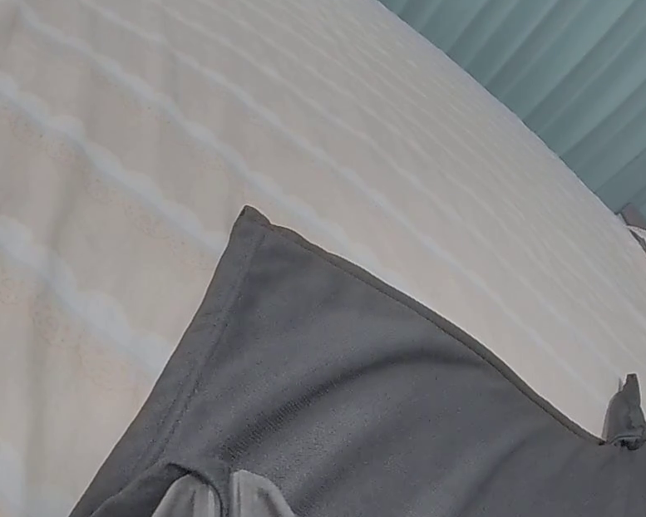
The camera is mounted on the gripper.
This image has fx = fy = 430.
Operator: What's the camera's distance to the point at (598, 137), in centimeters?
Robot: 148cm
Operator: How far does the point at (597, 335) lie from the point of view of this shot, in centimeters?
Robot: 53cm
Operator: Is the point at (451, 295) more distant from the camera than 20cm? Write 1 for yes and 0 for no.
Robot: 1
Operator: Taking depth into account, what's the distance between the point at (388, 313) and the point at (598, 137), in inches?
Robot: 64in
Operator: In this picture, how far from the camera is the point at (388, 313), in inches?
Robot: 11in
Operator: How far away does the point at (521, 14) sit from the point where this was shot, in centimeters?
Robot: 132cm
